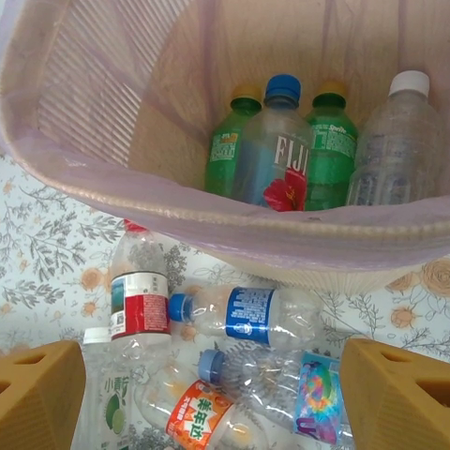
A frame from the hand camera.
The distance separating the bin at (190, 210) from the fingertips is 0.05 m.
